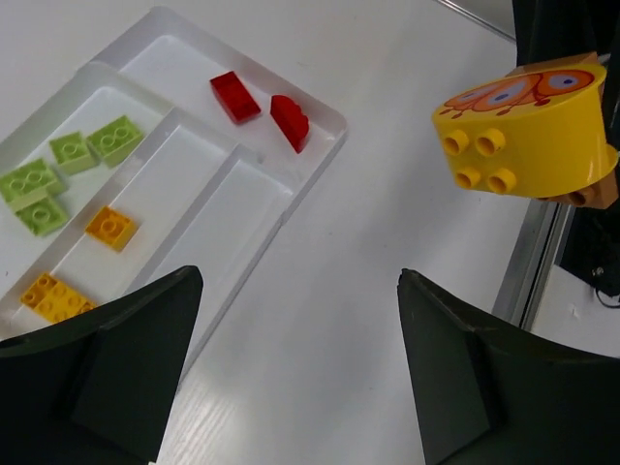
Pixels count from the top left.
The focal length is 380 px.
Q: Range to the point at (498, 365)?
1: 7 centimetres
2: 14 centimetres
A: 1
Q: How far into the scene is the point at (283, 65), counting from the camera?
1: 12 centimetres
2: 48 centimetres
3: 24 centimetres
A: 2
Q: Find the distance between the point at (17, 277) and the camera.
1: 35 centimetres
2: 25 centimetres
3: 18 centimetres
4: 12 centimetres
A: 1
Q: From the camera, how far is the point at (509, 426)?
1: 6 centimetres
2: 3 centimetres
A: 1
Q: quick q: the point at (491, 122) farther from cam than the point at (344, 21)?
1: No
2: Yes
A: 1
